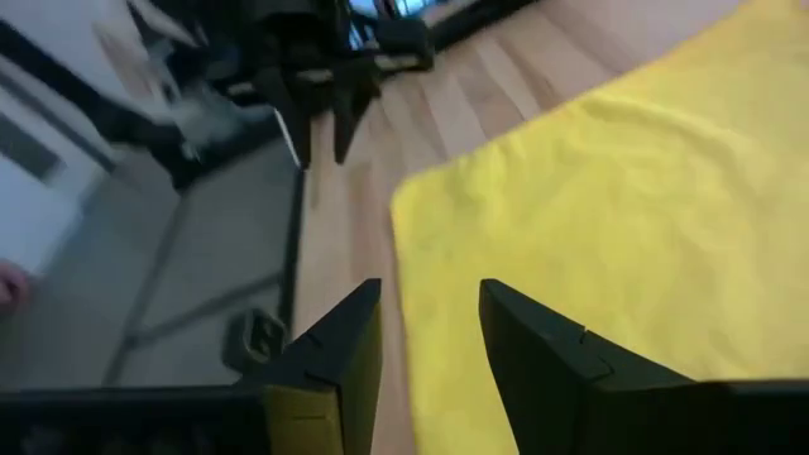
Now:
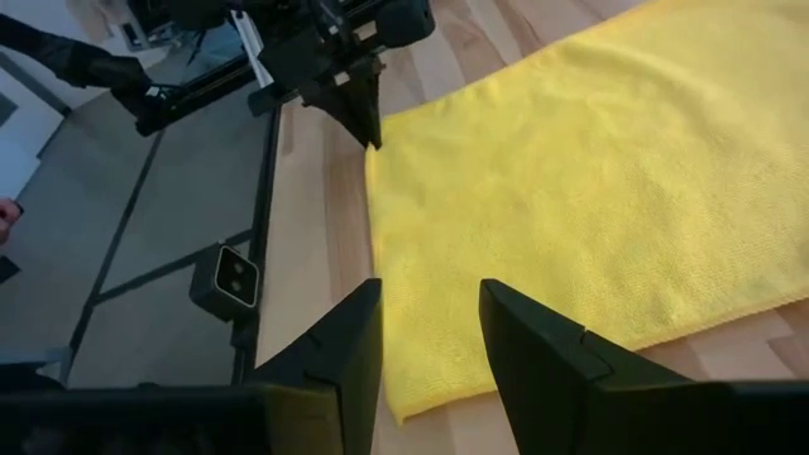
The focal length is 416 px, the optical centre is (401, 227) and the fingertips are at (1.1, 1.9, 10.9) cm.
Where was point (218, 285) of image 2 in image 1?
[248, 346]
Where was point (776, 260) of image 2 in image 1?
out of view
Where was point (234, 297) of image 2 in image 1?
[262, 356]
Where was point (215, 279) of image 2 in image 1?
[247, 342]
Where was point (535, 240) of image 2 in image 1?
[567, 301]
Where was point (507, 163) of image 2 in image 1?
[534, 220]
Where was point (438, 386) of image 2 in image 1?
out of view
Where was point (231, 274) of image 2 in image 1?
[261, 336]
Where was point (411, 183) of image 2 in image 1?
[437, 241]
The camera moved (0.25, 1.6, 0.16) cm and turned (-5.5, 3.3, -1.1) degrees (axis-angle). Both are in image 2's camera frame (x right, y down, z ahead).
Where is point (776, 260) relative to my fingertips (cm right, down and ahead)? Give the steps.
Same point in image 1: out of view, so can't triangulate
Depth ≈ 21.8 cm
Right of the camera ≈ 20.0 cm
Down from the camera ≈ 1.8 cm
Offset = (right, down, depth) - fingertips = (20.0, 1.8, 21.8) - (1.1, 1.9, 10.9) = (18.9, -0.1, 10.9) cm
Is that point where the fingertips would close? no
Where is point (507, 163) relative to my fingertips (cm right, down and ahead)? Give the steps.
Same point in image 1: (534, 220)
Lens distortion: small
Corrected for the turn = (534, 220) rotated by (5.5, -3.3, 1.1) degrees = (509, 183)
Shift in y = 183 - 163 = 20 px
Pixels from centre = 183 - 227 = -44 px
Depth = (focal length · move down - pixels from centre · move ahead) / shift = (416 · 1.6 - (-44) · 0.16) / 20 = (665.6 - (-7.04)) / 20 = 672.64 / 20 = 33.6 cm
Right of the camera = (x - centre x) · depth / focal length = (507 - 401) · 33.6 / 416 = 8.6 cm
Down from the camera = (y - centre y) · depth / focal length = (163 - 227) · 33.6 / 416 = -5.2 cm
Offset = (right, down, depth) - fingertips = (8.6, -5.2, 33.6) - (1.1, 1.9, 10.9) = (7.5, -7.1, 22.7) cm
Is that point where the fingertips would close? no
